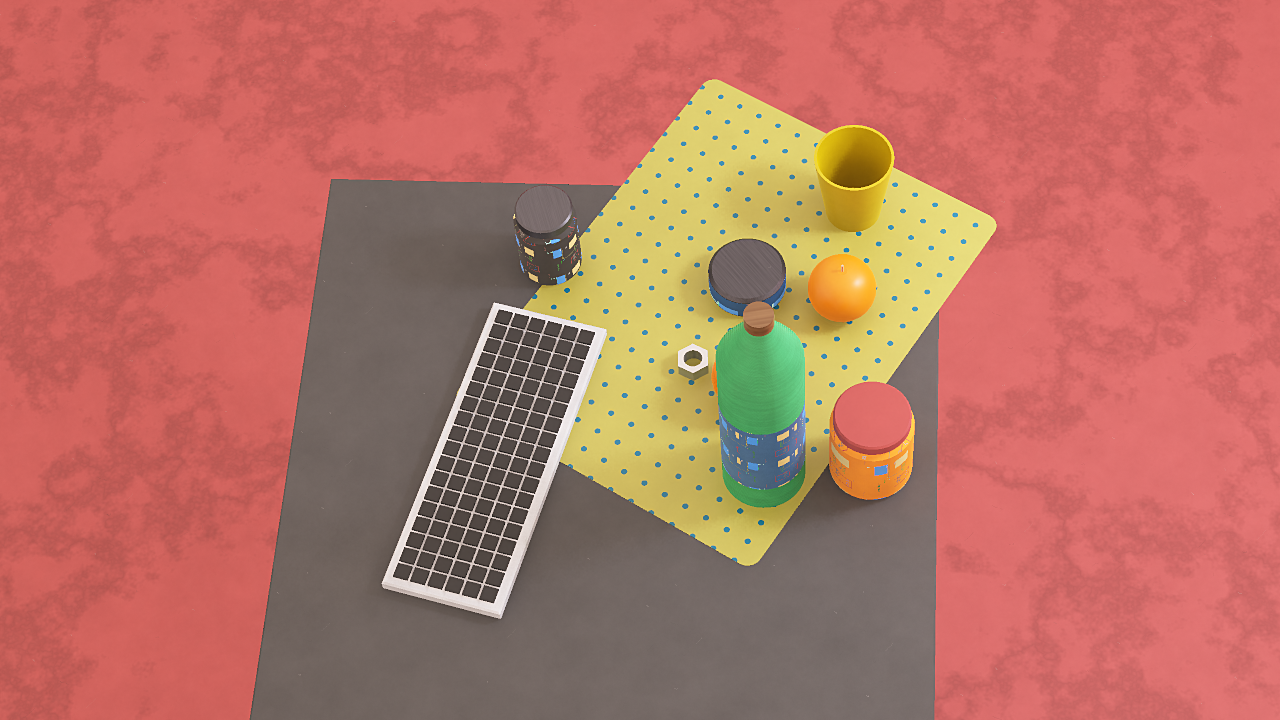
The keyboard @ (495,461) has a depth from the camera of 2.90 meters.
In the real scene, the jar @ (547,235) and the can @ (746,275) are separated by 0.22 meters, point to point.
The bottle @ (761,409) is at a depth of 2.69 meters.
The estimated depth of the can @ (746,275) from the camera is 2.98 meters.
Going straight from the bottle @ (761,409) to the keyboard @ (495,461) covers 0.34 meters.
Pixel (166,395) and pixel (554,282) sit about 1.18 meters from each other.
